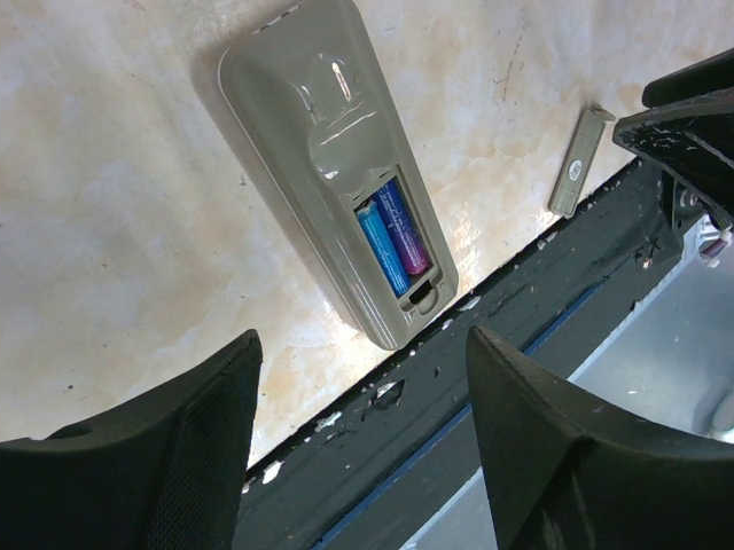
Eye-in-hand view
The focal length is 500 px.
<question>Is the spot at (651, 89) at less than 6 inches from the camera?</question>
<answer>No.</answer>
<question>What distance separates the spot at (130, 50) from the camera? Roughly is fine.</question>
<answer>5 inches.</answer>
<question>Is the spot at (716, 259) more in the foreground than the spot at (211, 71)?</question>
<answer>No.</answer>
<question>Is the spot at (341, 312) less than 6 inches out from the lens?</question>
<answer>No.</answer>
